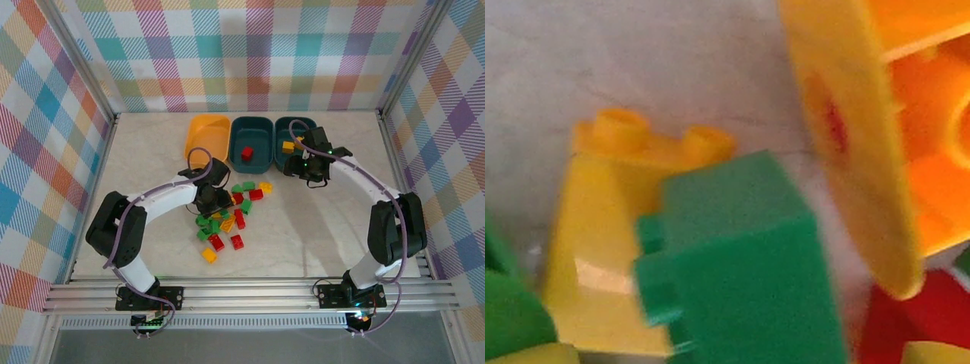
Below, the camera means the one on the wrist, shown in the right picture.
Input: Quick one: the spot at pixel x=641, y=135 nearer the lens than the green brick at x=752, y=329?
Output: No
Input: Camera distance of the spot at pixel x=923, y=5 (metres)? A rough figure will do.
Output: 0.08 metres
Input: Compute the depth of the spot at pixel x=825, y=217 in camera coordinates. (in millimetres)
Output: 130 millimetres
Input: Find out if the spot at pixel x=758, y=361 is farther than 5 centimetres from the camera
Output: Yes
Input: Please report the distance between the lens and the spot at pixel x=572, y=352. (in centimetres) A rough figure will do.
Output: 9 centimetres
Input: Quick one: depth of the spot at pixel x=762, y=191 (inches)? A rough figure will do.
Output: 3 inches
